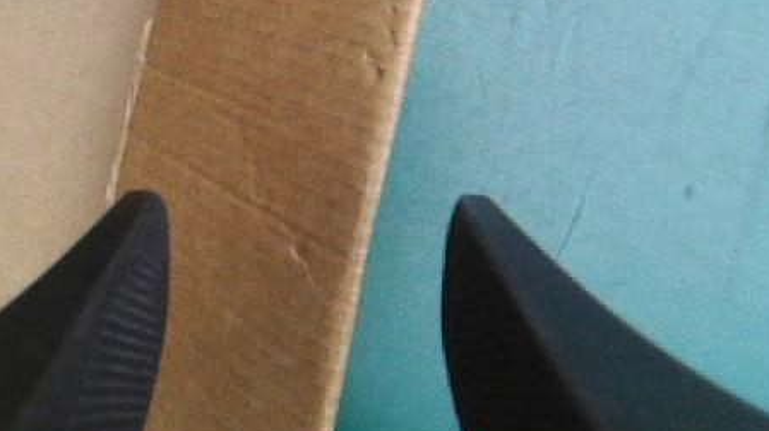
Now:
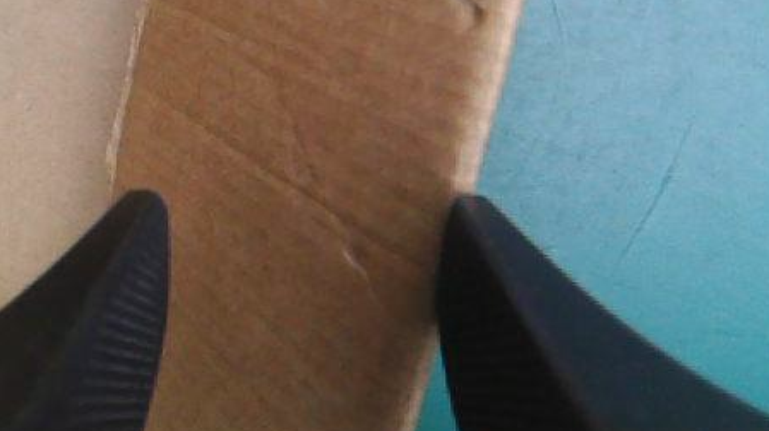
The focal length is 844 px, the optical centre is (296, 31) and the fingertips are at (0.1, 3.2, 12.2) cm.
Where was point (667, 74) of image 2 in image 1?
[571, 132]
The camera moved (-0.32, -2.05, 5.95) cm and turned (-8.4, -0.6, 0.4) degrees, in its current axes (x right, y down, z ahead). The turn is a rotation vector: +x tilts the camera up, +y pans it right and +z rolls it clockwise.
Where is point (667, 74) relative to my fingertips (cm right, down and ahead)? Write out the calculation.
Same point in image 1: (571, 132)
Lens distortion: small
Without the rotation = (571, 132) rotated by (8.4, 0.6, -0.4) degrees = (579, 6)
Parallax in x = 579 - 667 = -88 px
Pixels from centre = 579 - 296 = 283 px
Depth = (focal length * move right - pixels from centre * move ahead) / parallax = (844 * (-0.32) - 283 * 5.95) / (-88) = (-270.08 - 1683.85) / (-88) = -1953.93 / (-88) = 22.2 cm
Right of the camera = (x - centre x) * depth / focal length = (667 - 296) * 22.2 / 844 = 9.8 cm
Down from the camera = (y - centre y) * depth / focal length = (74 - 31) * 22.2 / 844 = 1.1 cm
From the fingertips = (right, down, depth) - fingertips = (9.8, 1.1, 22.2) - (0.1, 3.2, 12.2) = (9.7, -2.1, 10.0) cm
Between the fingers? no
